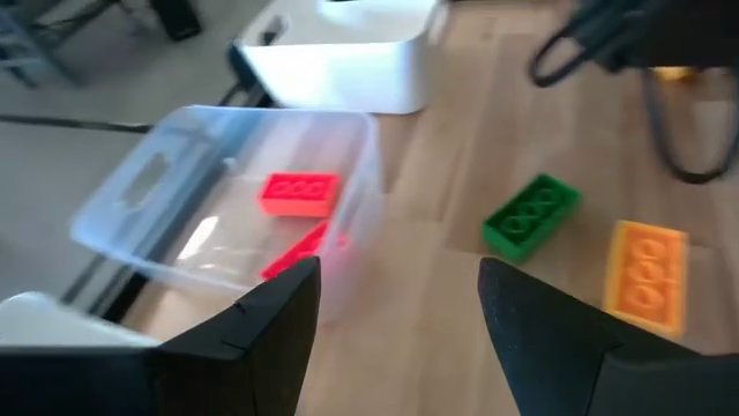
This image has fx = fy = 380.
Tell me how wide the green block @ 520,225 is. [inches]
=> About 1.3 in.
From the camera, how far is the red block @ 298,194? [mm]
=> About 306 mm.
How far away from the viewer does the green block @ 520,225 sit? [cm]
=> About 25.0 cm.
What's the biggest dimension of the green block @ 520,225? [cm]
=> About 6.6 cm.
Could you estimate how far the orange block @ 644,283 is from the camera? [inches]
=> About 8.1 in.
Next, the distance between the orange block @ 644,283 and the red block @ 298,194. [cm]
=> About 24.1 cm.
